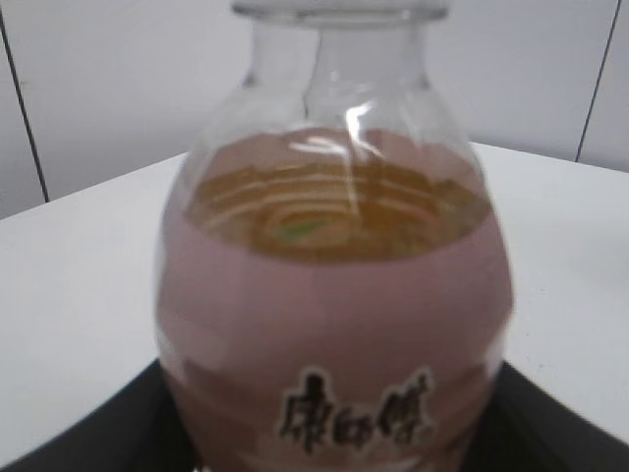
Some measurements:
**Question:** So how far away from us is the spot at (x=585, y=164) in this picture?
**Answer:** 53.2 centimeters

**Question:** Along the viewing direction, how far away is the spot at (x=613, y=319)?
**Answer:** 29.4 centimeters

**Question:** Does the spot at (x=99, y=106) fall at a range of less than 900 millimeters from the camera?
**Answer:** Yes

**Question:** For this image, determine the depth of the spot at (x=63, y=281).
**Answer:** 30.6 centimeters

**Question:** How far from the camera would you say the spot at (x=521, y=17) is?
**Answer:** 50.3 centimeters

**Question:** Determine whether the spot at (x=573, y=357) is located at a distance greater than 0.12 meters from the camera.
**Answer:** Yes

